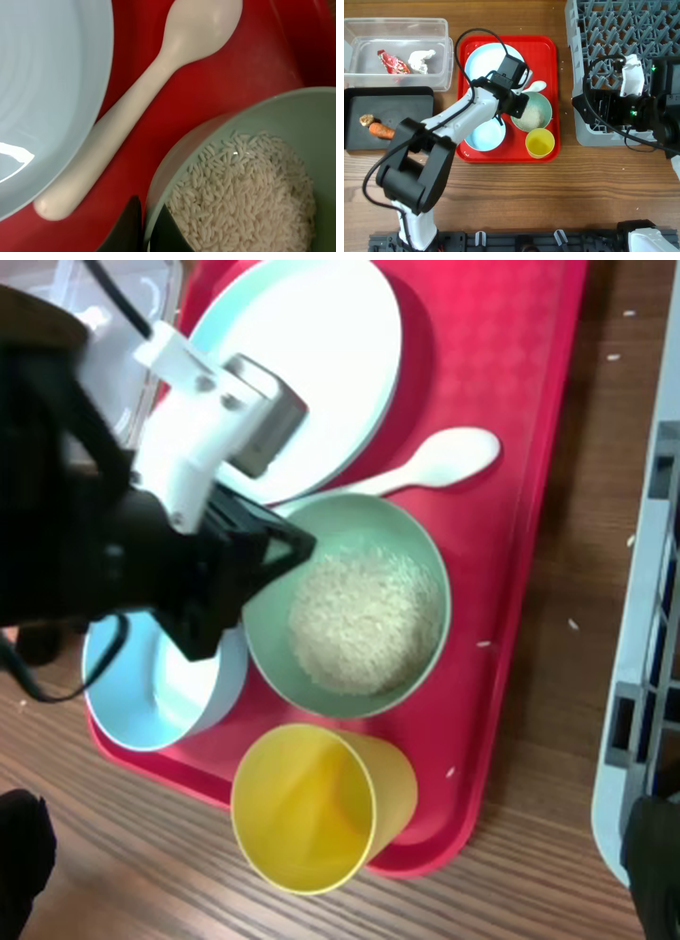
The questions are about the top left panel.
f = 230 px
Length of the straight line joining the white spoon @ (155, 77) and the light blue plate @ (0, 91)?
~7.8cm
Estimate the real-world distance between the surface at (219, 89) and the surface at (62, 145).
~8.9cm
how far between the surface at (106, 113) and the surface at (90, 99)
~1.1cm
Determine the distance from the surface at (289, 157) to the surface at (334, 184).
~2.2cm
